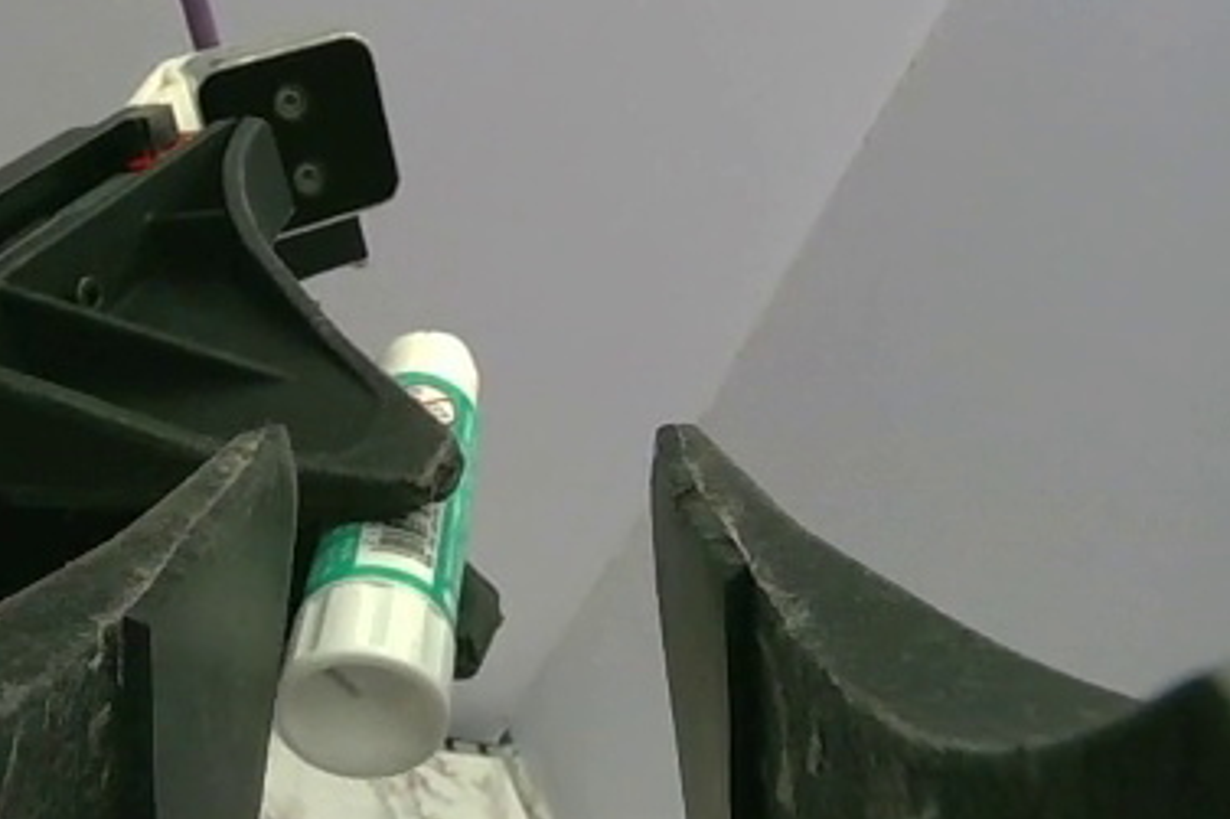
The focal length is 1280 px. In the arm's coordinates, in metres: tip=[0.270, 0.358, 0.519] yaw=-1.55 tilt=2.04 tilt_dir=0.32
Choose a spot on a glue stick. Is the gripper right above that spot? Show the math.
Glue stick: at (389, 556)
Going straight down, the gripper lands at: (410, 558)
Offset right in the picture ≈ -0.002 m
Offset up in the picture ≈ 0.000 m
Picture right, in the arm's axes = (cos(yaw), sin(yaw)) = (cos(-1.55), sin(-1.55)) = (0.021, -1.000)
Picture up, in the arm's axes = (-sin(yaw), cos(yaw)) = (1.000, 0.021)
Move = offset right * picture right + offset up * picture up = -0.002 * (0.021, -1.000) + 0.000 * (1.000, 0.021) = (0.000, 0.002) m
Goal = tip + move = (0.270, 0.358) + (0.000, 0.002) = (0.270, 0.360) m
Distance to move = sqrt(0.000^2 + 0.002^2) = 0.002 m
Lined up (within 0.02 m)? 0.002 < 0.02, so yes
